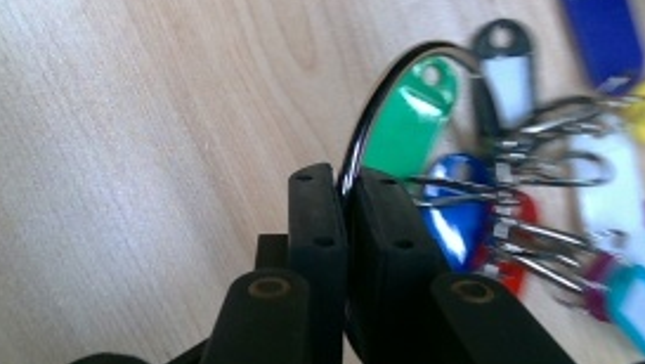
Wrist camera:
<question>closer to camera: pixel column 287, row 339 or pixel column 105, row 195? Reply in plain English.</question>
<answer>It's pixel column 287, row 339.</answer>
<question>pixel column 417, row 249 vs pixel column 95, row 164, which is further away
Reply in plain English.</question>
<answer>I'd go with pixel column 95, row 164.</answer>
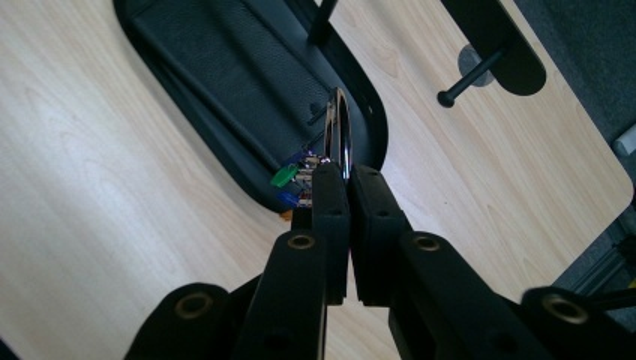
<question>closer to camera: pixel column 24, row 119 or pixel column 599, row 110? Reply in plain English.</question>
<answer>It's pixel column 24, row 119.</answer>
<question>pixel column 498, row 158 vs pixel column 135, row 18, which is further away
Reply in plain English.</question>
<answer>I'd go with pixel column 498, row 158.</answer>
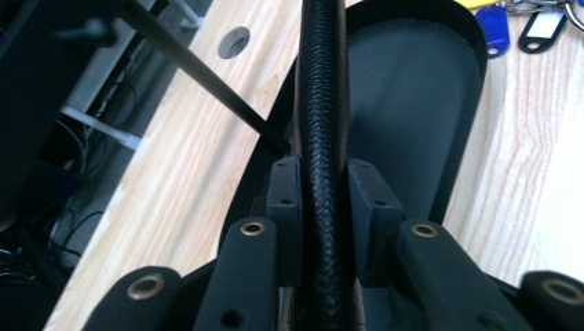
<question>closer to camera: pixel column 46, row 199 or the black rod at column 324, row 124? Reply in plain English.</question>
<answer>It's the black rod at column 324, row 124.</answer>
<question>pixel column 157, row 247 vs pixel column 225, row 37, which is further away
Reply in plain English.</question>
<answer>I'd go with pixel column 225, row 37.</answer>
